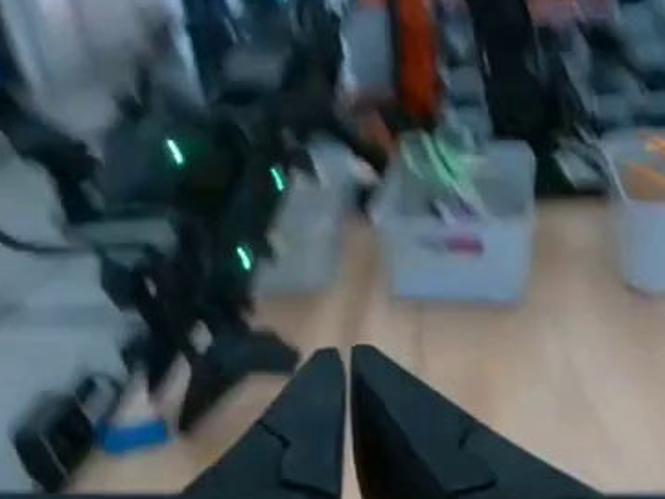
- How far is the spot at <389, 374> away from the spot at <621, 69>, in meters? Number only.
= 2.350
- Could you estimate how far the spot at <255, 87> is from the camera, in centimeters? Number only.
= 39.6
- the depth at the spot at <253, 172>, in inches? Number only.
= 15.4
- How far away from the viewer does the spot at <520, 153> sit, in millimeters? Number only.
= 639
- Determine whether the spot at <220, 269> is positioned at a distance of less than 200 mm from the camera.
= No.
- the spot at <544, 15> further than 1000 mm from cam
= Yes.
